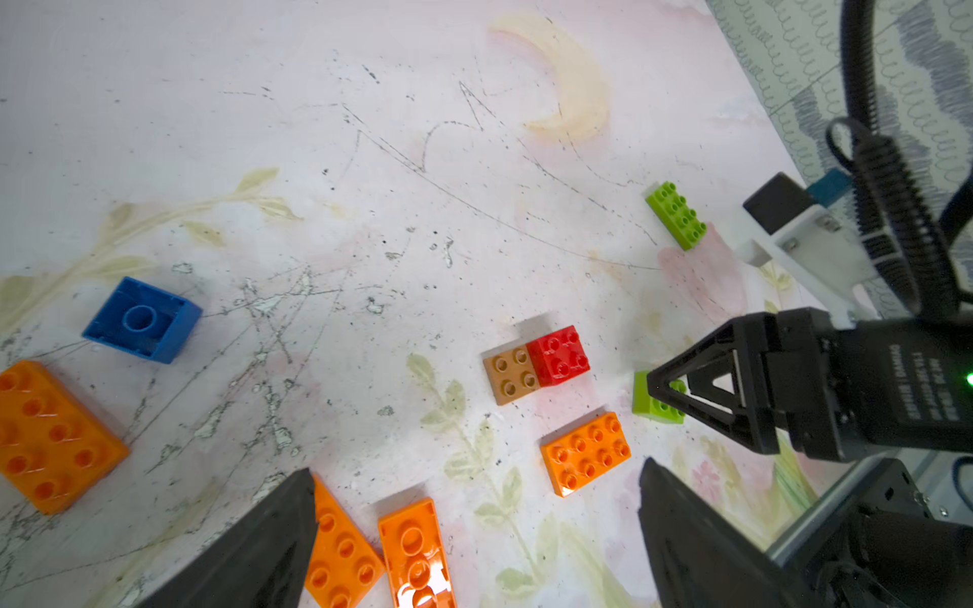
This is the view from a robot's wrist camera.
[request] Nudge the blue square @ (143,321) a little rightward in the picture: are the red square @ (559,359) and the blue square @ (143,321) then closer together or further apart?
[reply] closer together
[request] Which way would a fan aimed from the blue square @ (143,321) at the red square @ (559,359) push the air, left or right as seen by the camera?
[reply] right
